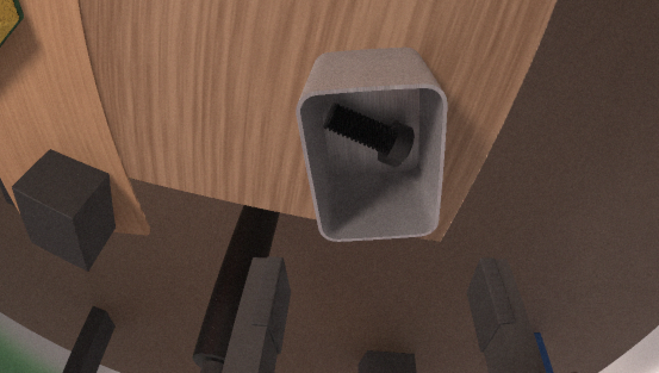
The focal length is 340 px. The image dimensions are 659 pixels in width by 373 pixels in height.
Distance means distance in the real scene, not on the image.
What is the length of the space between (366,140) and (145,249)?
192.3 cm

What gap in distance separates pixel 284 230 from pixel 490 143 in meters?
1.383

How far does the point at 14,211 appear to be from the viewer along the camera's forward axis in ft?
5.669

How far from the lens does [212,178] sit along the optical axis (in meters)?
0.282

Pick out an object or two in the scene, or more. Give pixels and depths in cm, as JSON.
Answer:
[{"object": "box", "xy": [66, 207], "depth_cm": 23.6}, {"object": "bin", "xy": [353, 167], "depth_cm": 26.2}, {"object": "bolt", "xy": [372, 134], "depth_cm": 21.9}]

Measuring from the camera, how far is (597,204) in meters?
1.354

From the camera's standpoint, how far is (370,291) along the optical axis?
181.1 centimetres

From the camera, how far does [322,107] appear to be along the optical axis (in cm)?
23.4

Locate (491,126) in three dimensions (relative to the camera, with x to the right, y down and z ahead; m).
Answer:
(0.123, -0.045, 0.235)

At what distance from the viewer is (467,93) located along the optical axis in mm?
221

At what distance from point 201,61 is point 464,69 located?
0.184m

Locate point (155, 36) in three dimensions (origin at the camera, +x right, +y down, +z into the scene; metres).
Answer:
(-0.129, -0.107, 0.209)

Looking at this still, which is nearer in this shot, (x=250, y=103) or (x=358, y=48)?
(x=358, y=48)

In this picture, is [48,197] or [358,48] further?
[48,197]

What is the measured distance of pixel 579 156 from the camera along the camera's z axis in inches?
47.40

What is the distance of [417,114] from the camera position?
23.2cm

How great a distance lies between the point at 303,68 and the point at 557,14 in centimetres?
115.3
